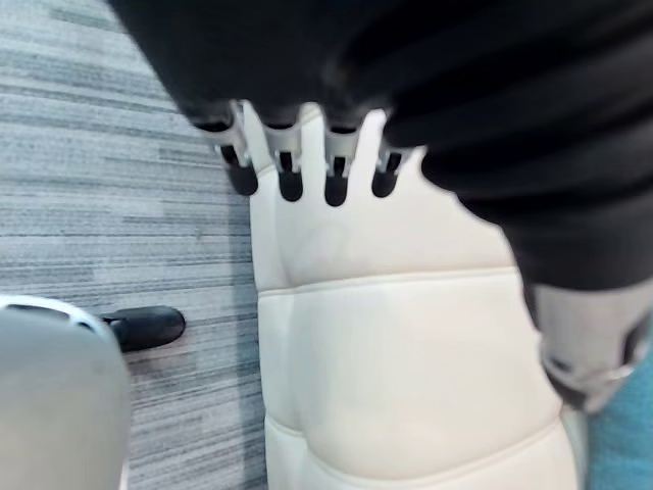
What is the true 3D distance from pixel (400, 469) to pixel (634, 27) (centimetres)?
32.7 cm

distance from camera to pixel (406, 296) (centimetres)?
28.5 cm

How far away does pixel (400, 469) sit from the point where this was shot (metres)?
0.279 m

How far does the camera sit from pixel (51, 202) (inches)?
18.6 in

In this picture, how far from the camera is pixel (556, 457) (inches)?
12.4 in

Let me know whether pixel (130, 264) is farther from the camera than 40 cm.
yes

